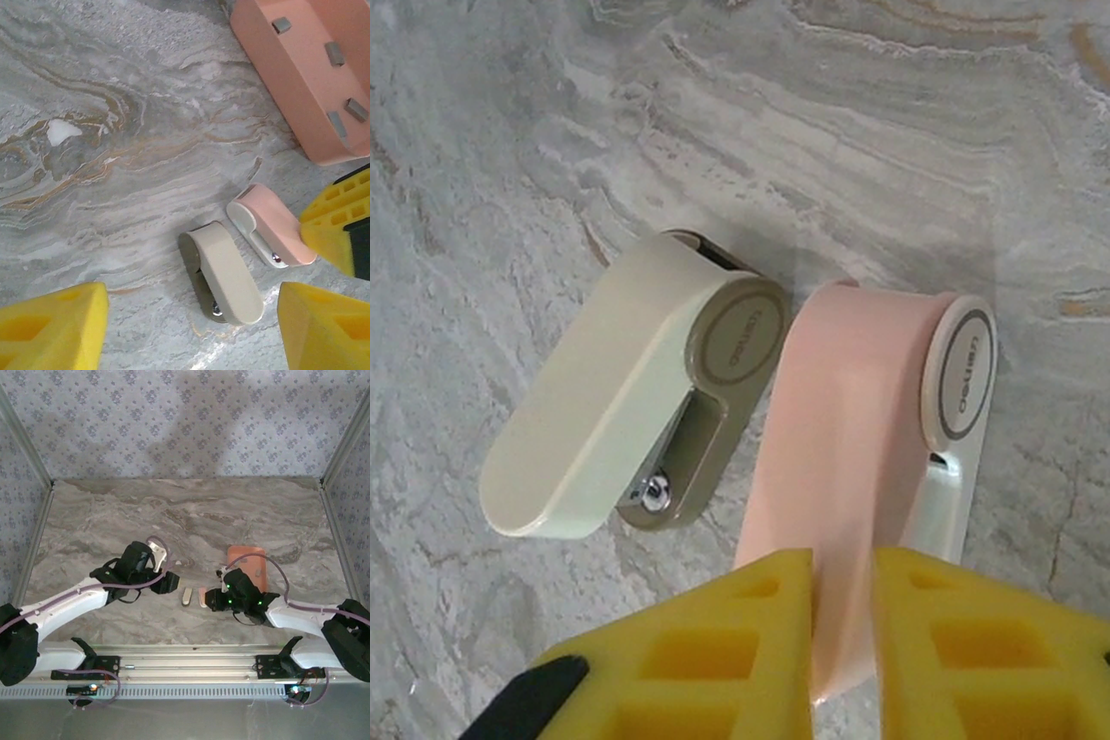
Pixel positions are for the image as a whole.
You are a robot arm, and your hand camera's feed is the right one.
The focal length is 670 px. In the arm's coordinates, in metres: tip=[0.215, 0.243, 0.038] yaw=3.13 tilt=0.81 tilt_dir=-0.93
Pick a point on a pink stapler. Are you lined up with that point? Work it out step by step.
Pink stapler: at (865, 414)
Where the gripper would land if it went straight down: (848, 582)
Error right in the image ≈ 0.005 m
Error up in the image ≈ 0.023 m
Image right, in the arm's axes = (cos(yaw), sin(yaw)) = (cos(3.13), sin(3.13)) = (-1.000, 0.012)
Image up, in the arm's axes = (-sin(yaw), cos(yaw)) = (-0.012, -1.000)
Move = error right × image right + error up × image up = 0.005 × (-1.000, 0.012) + 0.023 × (-0.012, -1.000) = (-0.005, -0.023) m
Target = tip + move = (0.215, 0.243) + (-0.005, -0.023) = (0.210, 0.220) m
Length of the move = √((-0.005)² + (-0.023)²) = 0.024 m
Lined up (within 0.02 m)? 0.024 ≥ 0.02, so no
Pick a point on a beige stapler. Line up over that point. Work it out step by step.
Beige stapler: at (624, 406)
Where the gripper would land if it went straight down: (848, 582)
Error right in the image ≈ -0.045 m
Error up in the image ≈ 0.026 m
Image right, in the arm's axes = (cos(yaw), sin(yaw)) = (cos(3.13), sin(3.13)) = (-1.000, 0.012)
Image up, in the arm's axes = (-sin(yaw), cos(yaw)) = (-0.012, -1.000)
Move = error right × image right + error up × image up = -0.045 × (-1.000, 0.012) + 0.026 × (-0.012, -1.000) = (0.045, -0.027) m
Target = tip + move = (0.215, 0.243) + (0.045, -0.027) = (0.260, 0.216) m
Length of the move = √(0.045² + (-0.027)²) = 0.052 m
Lined up already (within 0.02 m)? 0.052 ≥ 0.02, so no
